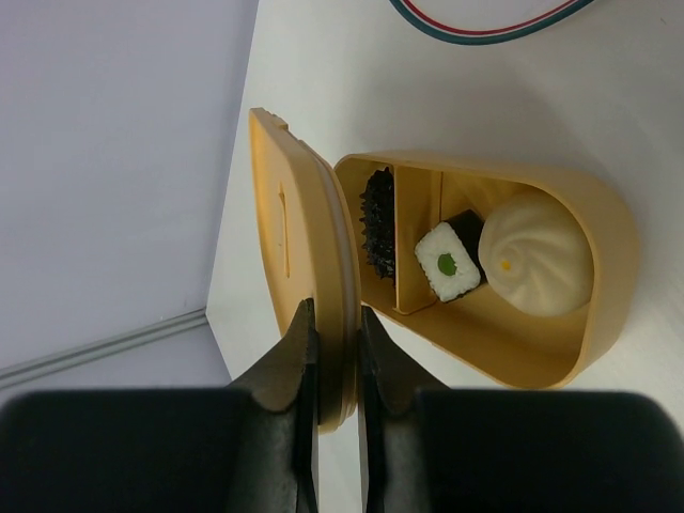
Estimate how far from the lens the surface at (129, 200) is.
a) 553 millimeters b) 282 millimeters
a)
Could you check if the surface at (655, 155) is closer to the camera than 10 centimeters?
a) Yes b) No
b)
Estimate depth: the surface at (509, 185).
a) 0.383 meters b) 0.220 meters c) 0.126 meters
b)
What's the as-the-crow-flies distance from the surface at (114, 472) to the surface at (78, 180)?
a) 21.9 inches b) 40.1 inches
a)
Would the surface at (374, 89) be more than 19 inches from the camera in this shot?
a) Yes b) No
b)
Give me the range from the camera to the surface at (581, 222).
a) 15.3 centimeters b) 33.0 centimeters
a)
